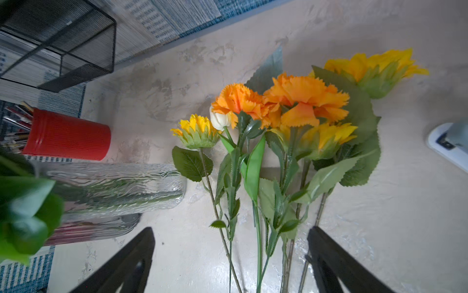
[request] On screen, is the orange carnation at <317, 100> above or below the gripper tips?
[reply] Above.
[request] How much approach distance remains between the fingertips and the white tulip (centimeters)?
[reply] 18.6 centimetres.
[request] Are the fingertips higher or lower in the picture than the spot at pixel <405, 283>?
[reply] Higher.
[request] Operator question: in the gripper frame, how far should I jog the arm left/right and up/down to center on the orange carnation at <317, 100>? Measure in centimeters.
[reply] 7.5 centimetres right, 5.6 centimetres up.
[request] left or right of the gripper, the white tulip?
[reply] Left.
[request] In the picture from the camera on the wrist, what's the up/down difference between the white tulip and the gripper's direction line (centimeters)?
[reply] 0.6 centimetres up.
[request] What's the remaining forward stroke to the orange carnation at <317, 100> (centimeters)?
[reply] 8.4 centimetres.
